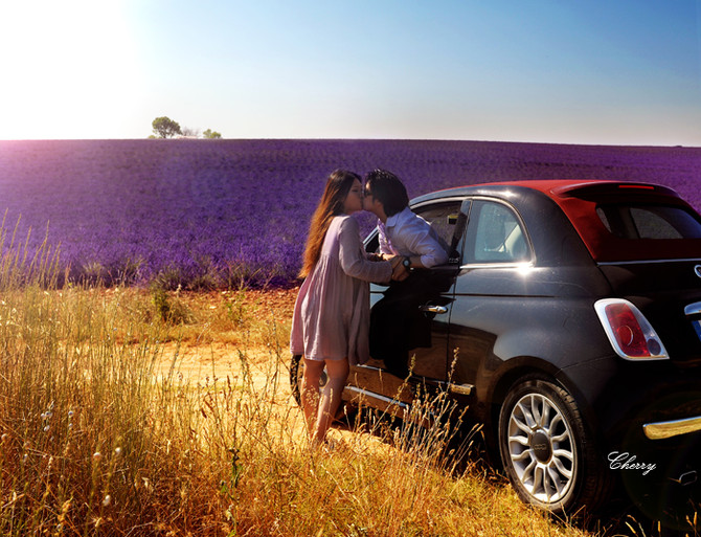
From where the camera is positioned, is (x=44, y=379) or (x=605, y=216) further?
(x=605, y=216)

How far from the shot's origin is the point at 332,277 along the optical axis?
424 cm

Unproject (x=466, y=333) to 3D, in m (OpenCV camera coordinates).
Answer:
(0.69, 0.39, 3.72)

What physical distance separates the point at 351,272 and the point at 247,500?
64.9 inches

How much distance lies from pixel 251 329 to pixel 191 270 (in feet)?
15.2

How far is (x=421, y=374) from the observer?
13.5 ft

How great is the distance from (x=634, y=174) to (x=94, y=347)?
2535cm

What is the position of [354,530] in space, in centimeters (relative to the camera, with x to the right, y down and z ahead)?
(2, 118, 281)

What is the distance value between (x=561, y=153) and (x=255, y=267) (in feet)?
75.2

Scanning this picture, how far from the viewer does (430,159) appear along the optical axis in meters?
28.6

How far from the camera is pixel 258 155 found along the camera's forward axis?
3023 centimetres

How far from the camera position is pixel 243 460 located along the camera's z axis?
314cm

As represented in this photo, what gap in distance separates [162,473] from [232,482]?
0.49 m

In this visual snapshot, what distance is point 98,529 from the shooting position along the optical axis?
2631mm

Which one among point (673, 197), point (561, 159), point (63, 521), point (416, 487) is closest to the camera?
point (63, 521)

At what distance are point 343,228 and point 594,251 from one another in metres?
1.61

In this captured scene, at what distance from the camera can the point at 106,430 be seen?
9.97 ft

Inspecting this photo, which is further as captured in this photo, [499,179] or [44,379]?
[499,179]

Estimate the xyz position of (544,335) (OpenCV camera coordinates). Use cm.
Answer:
(98, 34, 316)

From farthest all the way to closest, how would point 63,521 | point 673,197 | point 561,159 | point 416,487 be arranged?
1. point 561,159
2. point 673,197
3. point 416,487
4. point 63,521

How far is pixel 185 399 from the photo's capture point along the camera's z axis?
3527 mm

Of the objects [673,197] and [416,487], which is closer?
[416,487]

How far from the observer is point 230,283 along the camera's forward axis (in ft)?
40.4
